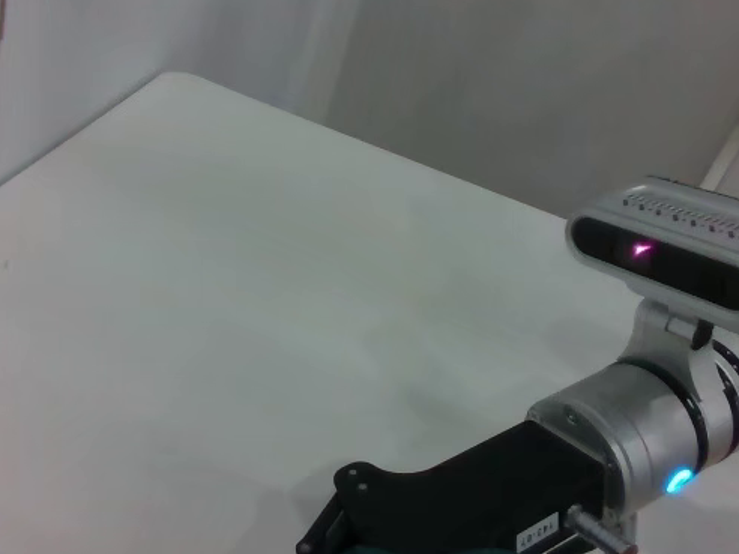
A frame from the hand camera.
nearer of point x=93, y=460 and point x=233, y=228: point x=93, y=460
nearer of point x=322, y=449 and point x=171, y=264: point x=322, y=449
nearer of point x=54, y=165 and point x=401, y=66: point x=54, y=165
